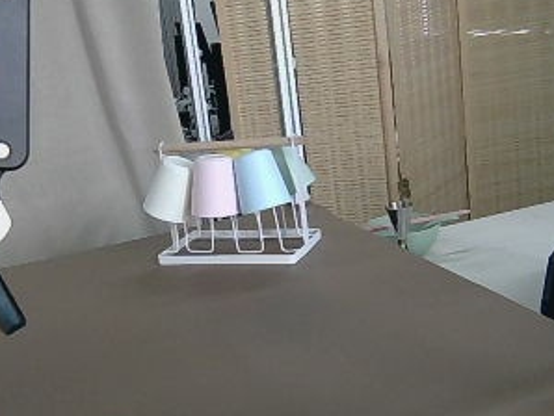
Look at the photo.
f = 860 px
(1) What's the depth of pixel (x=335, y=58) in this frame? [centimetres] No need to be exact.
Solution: 201
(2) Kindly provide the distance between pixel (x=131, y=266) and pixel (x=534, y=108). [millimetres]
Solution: 1456
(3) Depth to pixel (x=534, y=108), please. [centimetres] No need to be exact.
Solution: 240
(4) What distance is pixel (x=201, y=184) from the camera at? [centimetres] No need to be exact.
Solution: 124
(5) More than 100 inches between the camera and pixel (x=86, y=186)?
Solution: Nope.
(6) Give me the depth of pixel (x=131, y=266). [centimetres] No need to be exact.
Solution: 133
